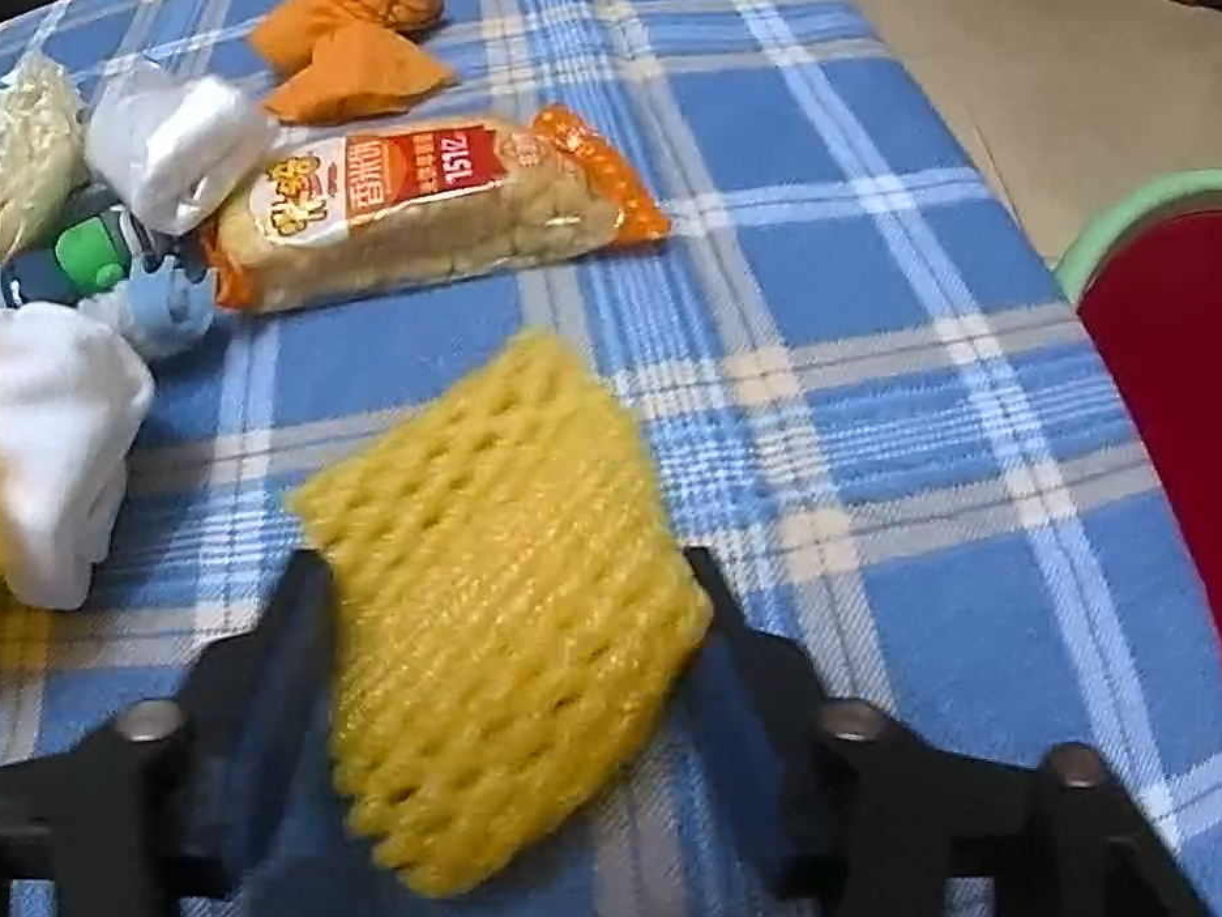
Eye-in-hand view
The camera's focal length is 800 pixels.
Question: The orange cloth at (402, 1) would linger in the frame longest under a pan in which direction, left or right?
Answer: Left.

Question: If you were aiming the camera, would you swing it right or left to put the white cloth at (170, 143) dead centre?
Answer: Left.

